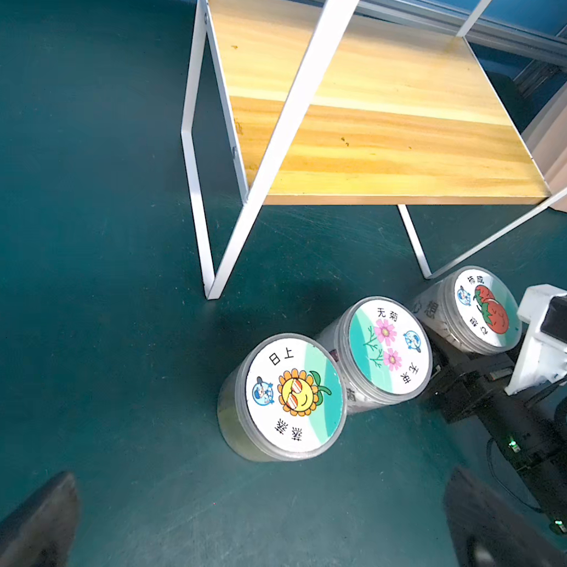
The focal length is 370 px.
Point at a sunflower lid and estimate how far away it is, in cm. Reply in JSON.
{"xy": [295, 406], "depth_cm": 25.4}
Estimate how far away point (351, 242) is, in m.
0.43
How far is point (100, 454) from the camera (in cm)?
27.9
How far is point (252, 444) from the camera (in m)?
0.26
